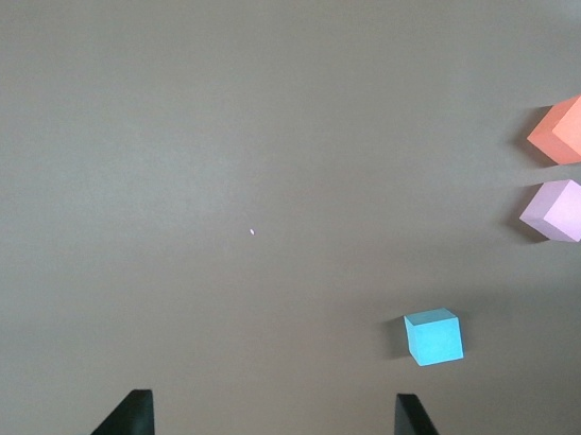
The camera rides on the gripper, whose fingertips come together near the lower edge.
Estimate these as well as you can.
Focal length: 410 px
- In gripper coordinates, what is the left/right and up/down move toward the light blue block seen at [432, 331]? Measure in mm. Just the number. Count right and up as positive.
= 190, -71
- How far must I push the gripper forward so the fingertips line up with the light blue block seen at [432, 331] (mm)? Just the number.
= 392
